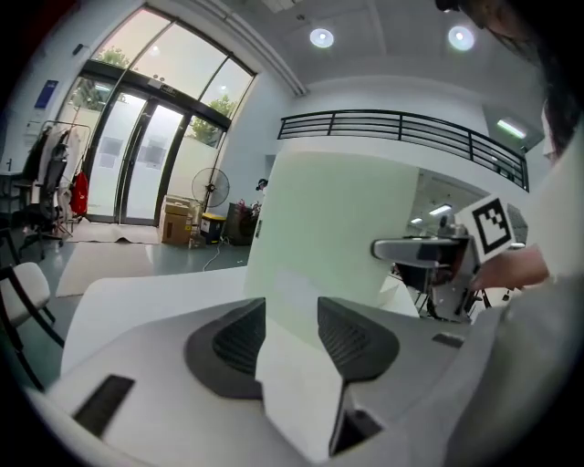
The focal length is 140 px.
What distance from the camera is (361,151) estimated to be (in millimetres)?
2146

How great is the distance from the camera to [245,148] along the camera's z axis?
9.296 feet

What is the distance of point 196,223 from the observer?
2063mm

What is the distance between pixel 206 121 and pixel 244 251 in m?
2.837

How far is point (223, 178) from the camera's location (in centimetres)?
254.4

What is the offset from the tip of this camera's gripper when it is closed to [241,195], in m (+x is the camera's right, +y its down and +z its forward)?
(-1.234, -0.901, 3.058)

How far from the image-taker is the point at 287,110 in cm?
329.0

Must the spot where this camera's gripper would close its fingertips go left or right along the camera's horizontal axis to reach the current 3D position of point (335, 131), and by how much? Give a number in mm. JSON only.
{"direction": "right", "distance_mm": 951}

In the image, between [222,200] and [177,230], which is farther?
[222,200]

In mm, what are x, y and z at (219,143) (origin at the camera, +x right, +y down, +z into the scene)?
(-1612, -1940, 2549)

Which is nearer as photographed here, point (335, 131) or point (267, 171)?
point (335, 131)

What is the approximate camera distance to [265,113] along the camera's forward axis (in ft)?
9.269

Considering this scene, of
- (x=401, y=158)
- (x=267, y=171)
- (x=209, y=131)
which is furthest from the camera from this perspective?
(x=267, y=171)

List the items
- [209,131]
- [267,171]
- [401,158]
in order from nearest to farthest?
[401,158] → [209,131] → [267,171]

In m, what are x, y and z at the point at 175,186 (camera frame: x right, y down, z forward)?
(-2.264, -0.859, 2.135)

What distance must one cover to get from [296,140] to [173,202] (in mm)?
2843

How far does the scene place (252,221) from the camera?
284.4 cm

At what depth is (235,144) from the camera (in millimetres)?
2621

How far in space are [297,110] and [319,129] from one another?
126.4 centimetres

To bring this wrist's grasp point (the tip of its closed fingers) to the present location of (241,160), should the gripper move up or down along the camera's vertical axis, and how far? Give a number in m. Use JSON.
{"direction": "up", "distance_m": 1.660}

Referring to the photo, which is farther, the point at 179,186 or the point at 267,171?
the point at 267,171

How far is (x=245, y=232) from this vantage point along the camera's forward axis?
2782mm

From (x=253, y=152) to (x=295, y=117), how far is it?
155.9 cm

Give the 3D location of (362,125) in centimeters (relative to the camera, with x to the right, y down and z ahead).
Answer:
(146.9, -218.2, 223.9)

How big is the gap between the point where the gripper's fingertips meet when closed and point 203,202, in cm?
303.0

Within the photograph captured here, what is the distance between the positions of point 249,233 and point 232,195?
98.6 cm

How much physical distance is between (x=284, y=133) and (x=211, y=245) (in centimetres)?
335.2
